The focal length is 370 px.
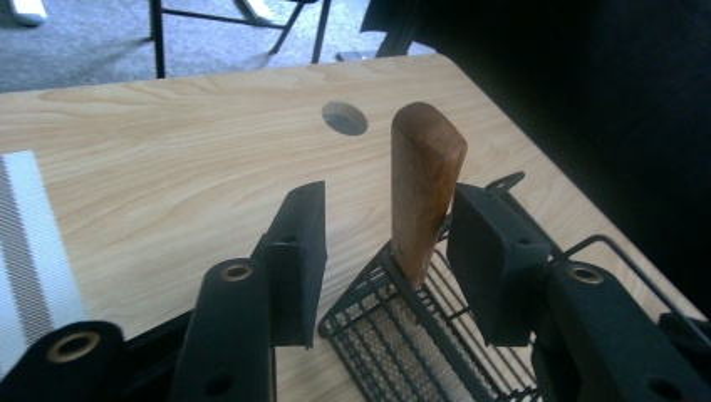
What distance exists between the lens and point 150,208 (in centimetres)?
24.6

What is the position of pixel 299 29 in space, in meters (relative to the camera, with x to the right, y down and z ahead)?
(-0.236, -0.724, 1.524)

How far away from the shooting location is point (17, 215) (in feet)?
0.702

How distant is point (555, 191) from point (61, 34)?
1.386 meters

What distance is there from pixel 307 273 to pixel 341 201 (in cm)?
22.9

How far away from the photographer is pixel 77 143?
25.4 centimetres

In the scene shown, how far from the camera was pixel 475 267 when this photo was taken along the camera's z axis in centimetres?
8.8

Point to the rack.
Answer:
(403, 334)

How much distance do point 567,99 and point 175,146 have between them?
121.6 cm

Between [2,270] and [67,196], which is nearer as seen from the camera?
[2,270]

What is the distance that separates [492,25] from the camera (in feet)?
4.242

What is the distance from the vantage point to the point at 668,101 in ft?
3.118

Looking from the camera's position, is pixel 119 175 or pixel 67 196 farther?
pixel 119 175

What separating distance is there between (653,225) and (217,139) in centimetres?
122.0

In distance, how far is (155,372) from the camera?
0.200ft

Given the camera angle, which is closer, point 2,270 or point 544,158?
point 2,270

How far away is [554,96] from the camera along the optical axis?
1.175 m

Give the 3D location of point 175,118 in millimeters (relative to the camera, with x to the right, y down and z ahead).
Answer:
(-147, -68, 296)
